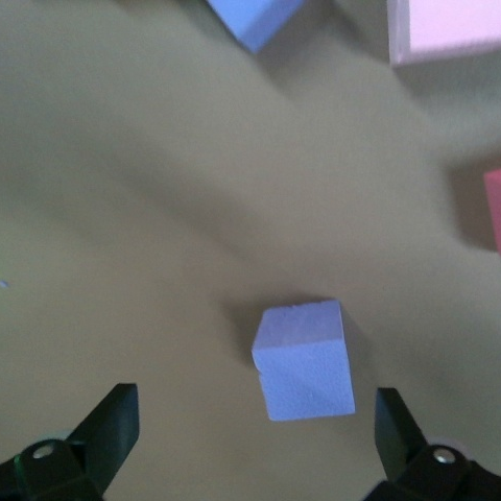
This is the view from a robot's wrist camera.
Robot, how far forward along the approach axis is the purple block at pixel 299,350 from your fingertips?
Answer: 9.4 centimeters
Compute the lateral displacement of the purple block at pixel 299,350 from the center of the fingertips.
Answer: 2.0 centimeters right
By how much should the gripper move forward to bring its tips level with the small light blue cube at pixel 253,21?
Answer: 4.9 centimeters
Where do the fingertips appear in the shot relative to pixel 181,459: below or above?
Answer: above
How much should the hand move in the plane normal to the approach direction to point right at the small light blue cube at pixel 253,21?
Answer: 0.5 centimeters left / 17.4 centimeters up
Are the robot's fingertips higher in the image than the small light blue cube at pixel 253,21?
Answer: no
